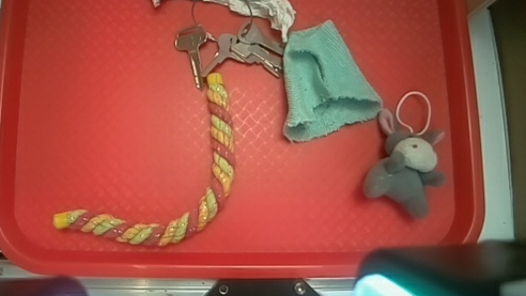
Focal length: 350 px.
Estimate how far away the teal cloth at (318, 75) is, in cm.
29.0
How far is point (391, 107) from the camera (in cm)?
29.3
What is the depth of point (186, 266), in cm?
26.6
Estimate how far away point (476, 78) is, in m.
0.30
